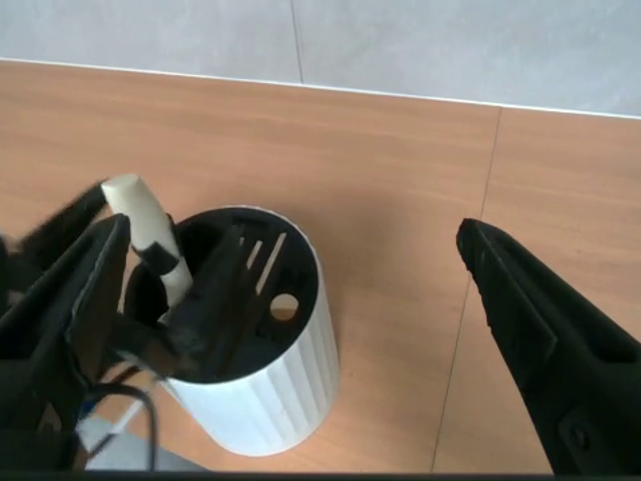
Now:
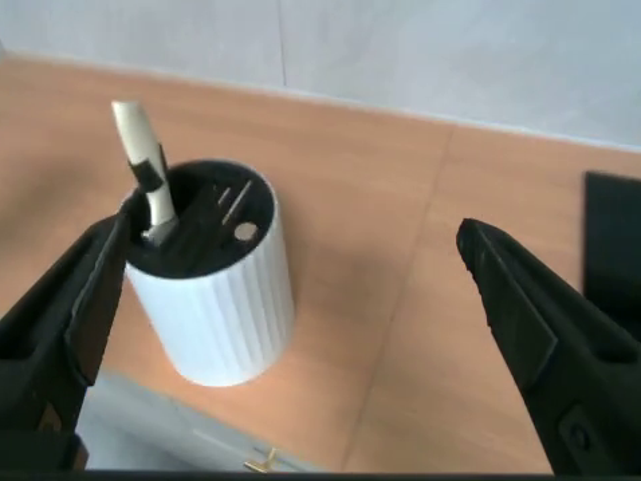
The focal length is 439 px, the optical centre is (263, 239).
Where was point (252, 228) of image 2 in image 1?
[293, 303]
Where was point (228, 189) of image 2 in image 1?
[258, 244]
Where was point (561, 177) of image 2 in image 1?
[637, 168]
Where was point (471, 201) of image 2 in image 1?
[531, 204]
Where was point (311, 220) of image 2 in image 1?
[347, 240]
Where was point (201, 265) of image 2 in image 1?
[237, 361]
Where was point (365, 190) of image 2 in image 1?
[405, 200]
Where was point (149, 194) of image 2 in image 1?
[163, 277]
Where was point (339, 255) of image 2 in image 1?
[384, 282]
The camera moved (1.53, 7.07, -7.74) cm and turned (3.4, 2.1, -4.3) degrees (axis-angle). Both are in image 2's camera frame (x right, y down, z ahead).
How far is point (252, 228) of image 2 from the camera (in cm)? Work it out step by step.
Match in image 1: (293, 303)
Lens distortion: small
Corrected for the turn = (293, 303) rotated by (-3.4, -2.1, 4.3) degrees = (271, 331)
Disparity in y = 331 - 228 = 103 px
Pixels from centre = 331 - 239 = 92 px
Depth = (focal length * move down - pixels from centre * move ahead) / disparity = (439 * 7.07 - 92 * (-7.74)) / 103 = (3103.73 - (-712.08)) / 103 = 3815.81 / 103 = 37.0 cm
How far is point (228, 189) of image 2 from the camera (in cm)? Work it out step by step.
Match in image 1: (258, 244)
Lens distortion: small
Corrected for the turn = (258, 244) rotated by (-3.4, -2.1, 4.3) degrees = (241, 269)
Disparity in y = 269 - 189 = 80 px
Pixels from centre = 269 - 239 = 30 px
Depth = (focal length * move down - pixels from centre * move ahead) / disparity = (439 * 7.07 - 30 * (-7.74)) / 80 = (3103.73 - (-232.2)) / 80 = 3335.93 / 80 = 41.7 cm
